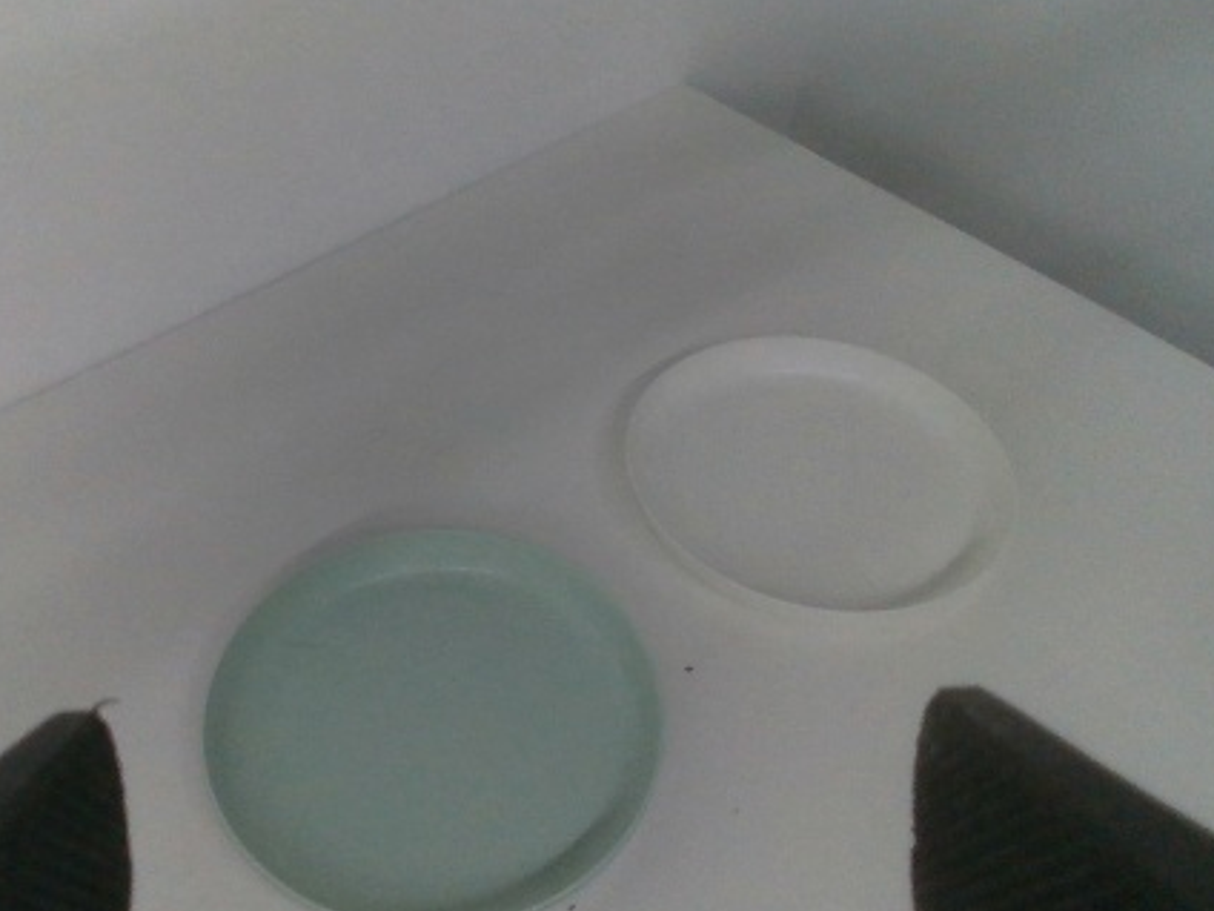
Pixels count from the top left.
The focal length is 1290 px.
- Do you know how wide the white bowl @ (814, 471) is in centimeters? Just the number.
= 18.7
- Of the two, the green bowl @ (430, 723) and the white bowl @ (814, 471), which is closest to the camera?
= green bowl
